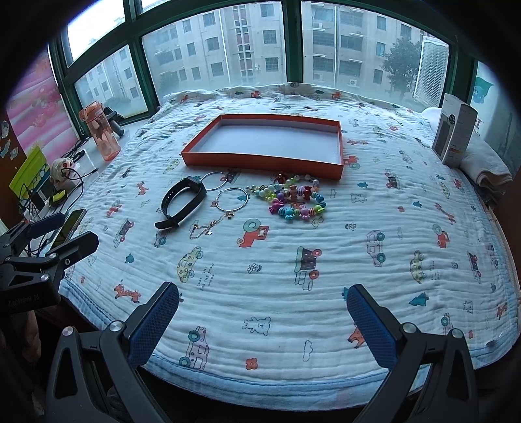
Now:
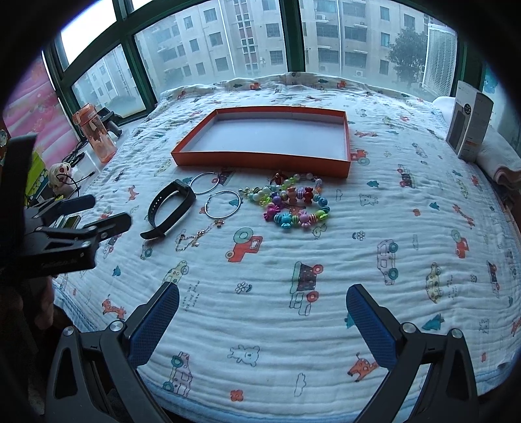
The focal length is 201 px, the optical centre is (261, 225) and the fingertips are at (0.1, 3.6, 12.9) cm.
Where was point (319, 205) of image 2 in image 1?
[317, 201]
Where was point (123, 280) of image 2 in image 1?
[136, 266]
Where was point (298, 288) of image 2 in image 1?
[301, 268]
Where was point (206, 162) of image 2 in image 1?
[213, 162]
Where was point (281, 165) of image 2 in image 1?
[282, 167]
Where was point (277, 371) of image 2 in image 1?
[287, 339]
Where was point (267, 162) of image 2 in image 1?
[269, 164]
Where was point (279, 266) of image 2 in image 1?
[284, 250]
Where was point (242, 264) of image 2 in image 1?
[252, 249]
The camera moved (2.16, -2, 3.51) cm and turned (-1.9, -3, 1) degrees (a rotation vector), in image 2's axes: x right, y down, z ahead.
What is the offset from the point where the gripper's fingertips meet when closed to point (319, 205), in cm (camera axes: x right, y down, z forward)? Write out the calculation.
Match in image 1: (317, 201)
Lens distortion: small
Corrected for the turn = (317, 201) rotated by (1.9, 3, -1) degrees = (328, 193)
Parallax in y = 193 − 205 = -12 px
Pixels from centre = 193 − 225 = -32 px
Depth = (focal length × move down − pixels from centre × move ahead) ÷ parallax = (201 × (-2) − (-32) × 3.51) ÷ (-12) = (-402 − (-112.32)) ÷ (-12) = -289.68 ÷ (-12) = 24.1 cm
Right of the camera ≈ 7.3 cm
Down from the camera ≈ -2.5 cm
From the fingertips = (right, down, depth) − fingertips = (7.3, -2.5, 24.1) − (0.1, 3.6, 12.9) = (7.2, -6.1, 11.2) cm
Between the fingers? no
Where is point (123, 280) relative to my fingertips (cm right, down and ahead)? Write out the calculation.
Match in image 1: (136, 266)
Lens distortion: too large to triangulate
Depth ≈ 20.7 cm
Right of the camera ≈ -17.9 cm
Down from the camera ≈ 7.2 cm
From the fingertips = (right, down, depth) − fingertips = (-17.9, 7.2, 20.7) − (0.1, 3.6, 12.9) = (-18.0, 3.6, 7.8) cm
Between the fingers? no
